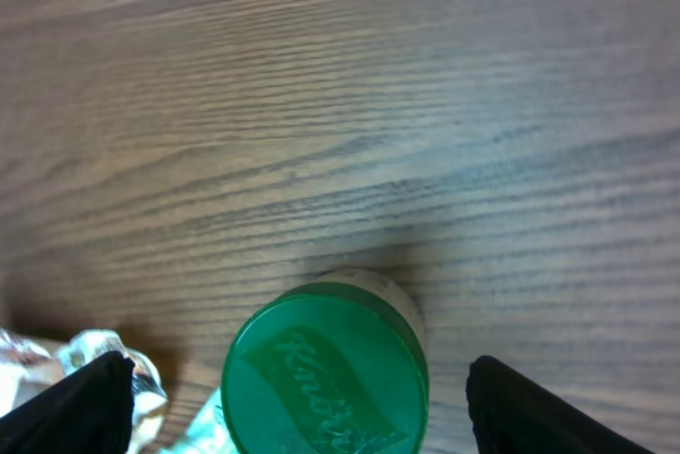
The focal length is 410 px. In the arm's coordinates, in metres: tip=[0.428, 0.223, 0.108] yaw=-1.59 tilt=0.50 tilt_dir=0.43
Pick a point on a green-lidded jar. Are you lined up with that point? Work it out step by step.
Green-lidded jar: at (326, 377)
Where the gripper would land: (331, 343)
Gap right in the image ≈ -0.002 m
Gap up in the image ≈ -0.011 m
Image right, in the arm's axes = (cos(yaw), sin(yaw)) = (cos(-1.59), sin(-1.59)) = (-0.019, -1.000)
Image up, in the arm's axes = (-sin(yaw), cos(yaw)) = (1.000, -0.019)
Move = gap right · image right + gap up · image up = -0.002 · (-0.019, -1.000) + (-0.011) · (1.000, -0.019) = (-0.011, 0.002) m
Goal = tip + move = (0.428, 0.223) + (-0.011, 0.002) = (0.417, 0.225) m
Distance to move = √((-0.011)² + 0.002²) = 0.011 m
Lined up (within 0.02 m)? 0.011 < 0.02, so yes
